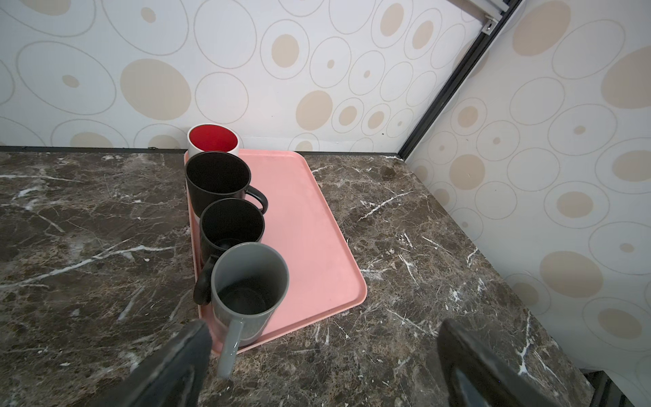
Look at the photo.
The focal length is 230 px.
> As the camera sees it, are both 'the gripper isn't right of the dark mug at (x=218, y=174)' and 'the dark mug at (x=218, y=174) isn't left of the gripper' true?
A: no
B: yes
A
> Which image direction, right or left, takes a centred tool toward the dark mug at (x=218, y=174)?
A: left
B: right
A
